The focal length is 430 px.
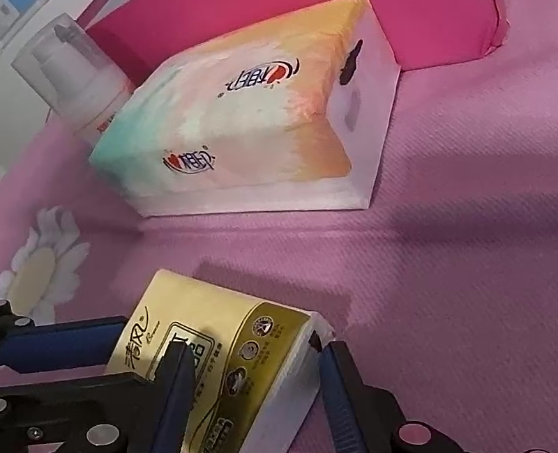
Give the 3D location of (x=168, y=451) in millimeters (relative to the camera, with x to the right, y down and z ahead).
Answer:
(-22, 46, 77)

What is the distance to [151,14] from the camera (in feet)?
0.677

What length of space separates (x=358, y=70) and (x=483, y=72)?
0.066m

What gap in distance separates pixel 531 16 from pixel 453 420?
0.191 meters

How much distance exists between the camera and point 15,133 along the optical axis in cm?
97.8

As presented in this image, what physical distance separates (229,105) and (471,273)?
0.097 meters

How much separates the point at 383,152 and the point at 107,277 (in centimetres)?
15.5

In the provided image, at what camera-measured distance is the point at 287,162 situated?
0.145 metres

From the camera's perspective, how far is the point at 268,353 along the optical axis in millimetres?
110

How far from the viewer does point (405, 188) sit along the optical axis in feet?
0.499

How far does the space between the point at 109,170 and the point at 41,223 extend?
15.7 centimetres

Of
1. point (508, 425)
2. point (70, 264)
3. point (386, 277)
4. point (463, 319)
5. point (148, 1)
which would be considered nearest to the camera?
point (508, 425)

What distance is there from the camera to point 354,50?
148 millimetres

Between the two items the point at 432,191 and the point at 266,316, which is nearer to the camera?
the point at 266,316

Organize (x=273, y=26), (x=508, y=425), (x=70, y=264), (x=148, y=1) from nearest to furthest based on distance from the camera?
(x=508, y=425), (x=273, y=26), (x=148, y=1), (x=70, y=264)

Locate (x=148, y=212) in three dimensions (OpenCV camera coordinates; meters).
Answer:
(-0.066, -0.007, 0.214)

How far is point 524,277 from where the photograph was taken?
112 millimetres

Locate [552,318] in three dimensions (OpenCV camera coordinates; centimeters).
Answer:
(7.8, 2.5, 10.2)

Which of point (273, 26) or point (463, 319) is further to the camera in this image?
point (273, 26)

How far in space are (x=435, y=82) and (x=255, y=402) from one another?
156 millimetres

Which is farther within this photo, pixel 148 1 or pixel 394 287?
pixel 148 1

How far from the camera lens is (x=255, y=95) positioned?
139 mm

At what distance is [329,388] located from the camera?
0.331ft
